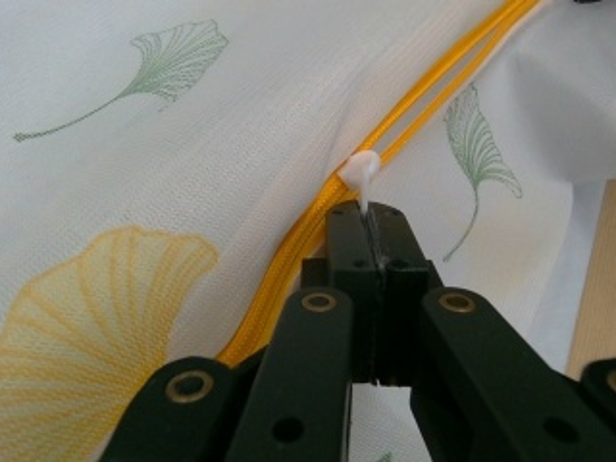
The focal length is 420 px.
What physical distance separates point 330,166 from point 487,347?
3.17 inches

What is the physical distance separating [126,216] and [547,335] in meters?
0.16

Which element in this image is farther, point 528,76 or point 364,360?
point 528,76

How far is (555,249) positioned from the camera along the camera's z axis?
0.17 metres

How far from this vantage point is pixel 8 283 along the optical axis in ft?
0.34

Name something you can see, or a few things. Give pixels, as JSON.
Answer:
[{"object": "orange zipper", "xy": [297, 251]}]

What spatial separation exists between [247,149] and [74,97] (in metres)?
0.05

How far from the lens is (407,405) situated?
125 millimetres

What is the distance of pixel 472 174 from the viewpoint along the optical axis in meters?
0.17

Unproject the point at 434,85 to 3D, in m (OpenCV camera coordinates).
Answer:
(0.052, -0.059, 0.168)

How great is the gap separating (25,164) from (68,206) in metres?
0.02

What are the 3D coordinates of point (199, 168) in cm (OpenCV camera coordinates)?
(-3.3, -1.9, 12.7)

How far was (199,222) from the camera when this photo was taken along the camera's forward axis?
123 mm

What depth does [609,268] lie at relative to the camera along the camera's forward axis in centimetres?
21.2

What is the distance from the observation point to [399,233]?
3.74 inches

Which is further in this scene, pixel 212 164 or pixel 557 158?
pixel 557 158

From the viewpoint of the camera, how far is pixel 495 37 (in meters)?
0.18

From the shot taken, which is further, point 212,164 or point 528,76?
point 528,76
